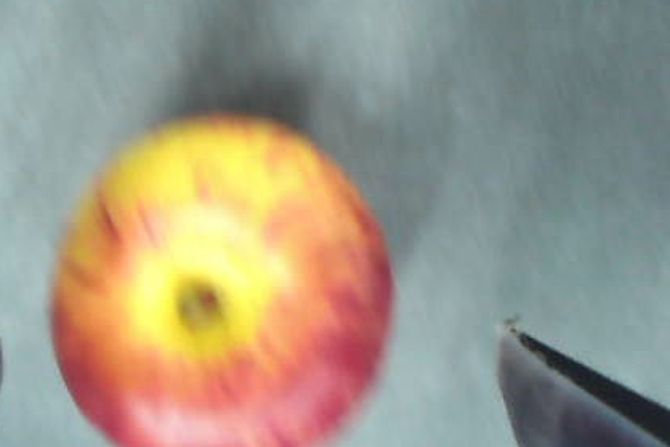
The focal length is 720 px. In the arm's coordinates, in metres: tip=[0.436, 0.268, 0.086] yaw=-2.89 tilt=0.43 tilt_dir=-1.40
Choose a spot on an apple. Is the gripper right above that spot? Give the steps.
Apple: pixel (223, 297)
Where the gripper would land: (258, 345)
Gap right in the picture ≈ -0.007 m
Gap up in the picture ≈ 0.009 m
Picture right, in the arm's axes = (cos(yaw), sin(yaw)) = (cos(-2.89), sin(-2.89)) = (-0.969, -0.249)
Picture up, in the arm's axes = (-sin(yaw), cos(yaw)) = (0.249, -0.969)
Move = gap right × picture right + gap up × picture up = -0.007 × (-0.969, -0.249) + 0.009 × (0.249, -0.969) = (0.009, -0.007) m
New position = tip + move = (0.436, 0.268) + (0.009, -0.007) = (0.445, 0.261) m
Distance to move = √(0.009² + (-0.007)²) = 0.011 m
Lined up (within 0.02 m)? 0.011 < 0.02, so yes
